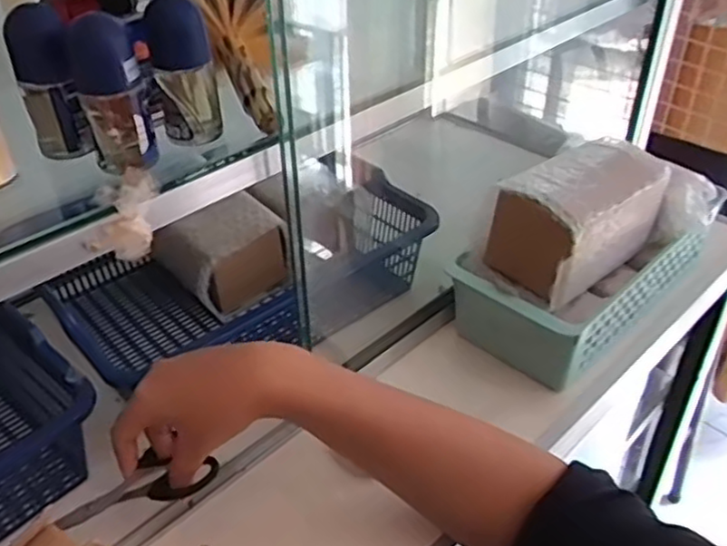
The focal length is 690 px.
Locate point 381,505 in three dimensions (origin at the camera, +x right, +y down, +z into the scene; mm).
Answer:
(13, 172, 512)

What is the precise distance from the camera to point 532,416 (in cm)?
63.0

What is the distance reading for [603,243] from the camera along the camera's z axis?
58.5cm

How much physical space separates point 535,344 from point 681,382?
1.729ft

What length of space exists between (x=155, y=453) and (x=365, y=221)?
1.120ft

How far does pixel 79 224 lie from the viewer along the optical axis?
376 millimetres

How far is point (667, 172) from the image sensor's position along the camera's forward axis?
0.635 meters

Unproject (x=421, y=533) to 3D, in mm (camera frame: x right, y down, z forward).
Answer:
(41, 185, 491)

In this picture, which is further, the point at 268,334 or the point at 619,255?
the point at 619,255

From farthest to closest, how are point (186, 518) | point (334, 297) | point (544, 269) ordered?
point (334, 297), point (544, 269), point (186, 518)

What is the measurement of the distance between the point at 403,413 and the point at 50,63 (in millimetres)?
302

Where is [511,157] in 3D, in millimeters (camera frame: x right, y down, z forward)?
(215, -168, 1002)

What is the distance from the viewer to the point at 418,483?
461mm

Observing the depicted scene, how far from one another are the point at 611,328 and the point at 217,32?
422mm

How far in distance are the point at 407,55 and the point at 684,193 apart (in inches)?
62.88

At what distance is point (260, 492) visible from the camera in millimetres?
505

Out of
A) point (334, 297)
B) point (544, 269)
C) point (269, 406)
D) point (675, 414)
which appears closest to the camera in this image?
point (269, 406)

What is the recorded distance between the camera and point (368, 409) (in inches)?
17.56

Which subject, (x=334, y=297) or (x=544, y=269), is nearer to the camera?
(x=544, y=269)

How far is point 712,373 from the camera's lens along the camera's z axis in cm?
191.2

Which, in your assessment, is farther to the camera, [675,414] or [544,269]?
[675,414]

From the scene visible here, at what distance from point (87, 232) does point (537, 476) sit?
0.321 metres

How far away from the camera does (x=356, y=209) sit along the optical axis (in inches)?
29.30
